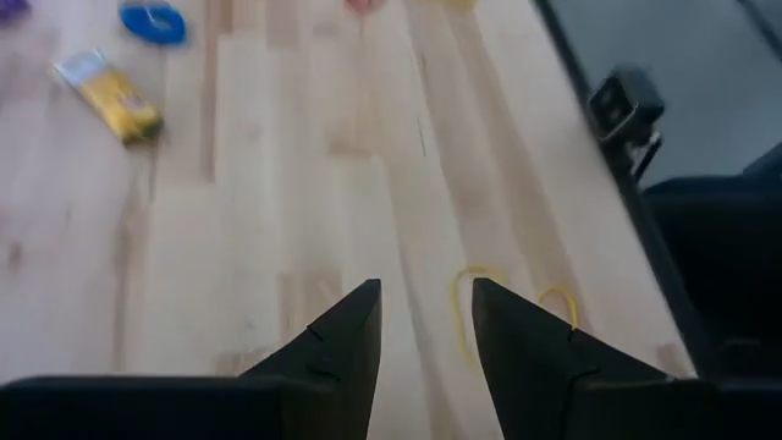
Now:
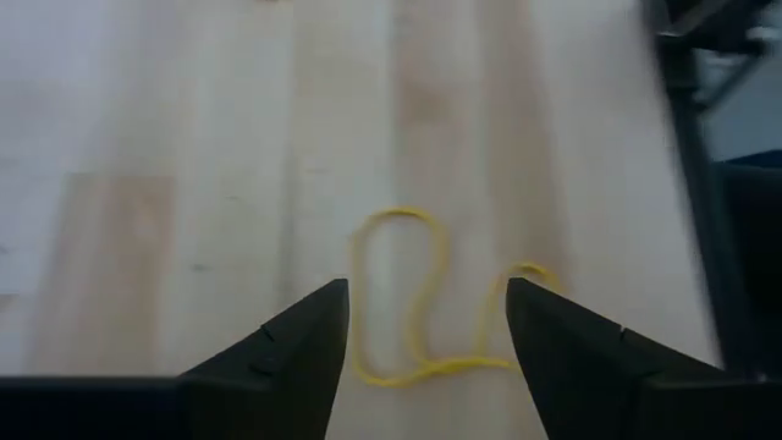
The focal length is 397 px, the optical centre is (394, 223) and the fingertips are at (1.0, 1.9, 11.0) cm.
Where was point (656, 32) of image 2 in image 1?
[598, 137]
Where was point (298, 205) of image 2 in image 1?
[412, 273]
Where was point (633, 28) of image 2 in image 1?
[582, 134]
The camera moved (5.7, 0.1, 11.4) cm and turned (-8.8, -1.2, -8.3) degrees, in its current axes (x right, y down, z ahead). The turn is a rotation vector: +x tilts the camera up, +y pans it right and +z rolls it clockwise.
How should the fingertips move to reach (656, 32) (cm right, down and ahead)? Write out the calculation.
In image 1: (598, 137)
Lens distortion: small
Without the rotation = (598, 137) rotated by (8.8, 1.2, 8.3) degrees = (633, 103)
Parallax in y = 103 − 32 = 71 px
Pixels from centre = 103 − 223 = -120 px
Depth = (focal length × move down − pixels from centre × move ahead) / parallax = (397 × 0.1 − (-120) × 11.4) / 71 = (39.7 − (-1368)) / 71 = 1407.7 / 71 = 19.8 cm
Right of the camera ≈ 13.2 cm
Down from the camera ≈ -9.7 cm
Offset = (right, down, depth) − fingertips = (13.2, -9.7, 19.8) − (1.0, 1.9, 11.0) = (12.2, -11.6, 8.8) cm
Between the fingers? no
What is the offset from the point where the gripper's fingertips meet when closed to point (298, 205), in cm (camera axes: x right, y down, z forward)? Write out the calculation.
In image 1: (412, 273)
Lens distortion: small
Without the rotation = (412, 273) rotated by (8.8, 1.2, 8.3) degrees = (417, 215)
Parallax in x = 417 − 298 = 119 px
Pixels from centre = 417 − 394 = 23 px
Depth = (focal length × move right − pixels from centre × move ahead) / parallax = (397 × 5.7 − 23 × 11.4) / 119 = (2262.9 − 262.2) / 119 = 2000.7 / 119 = 16.8 cm
Right of the camera = (x − centre x) × depth / focal length = (298 − 394) × 16.8 / 397 = -4.1 cm
Down from the camera = (y − centre y) × depth / focal length = (205 − 223) × 16.8 / 397 = -0.8 cm
Offset = (right, down, depth) − fingertips = (-4.1, -0.8, 16.8) − (1.0, 1.9, 11.0) = (-5.1, -2.7, 5.8) cm
Between the fingers? no
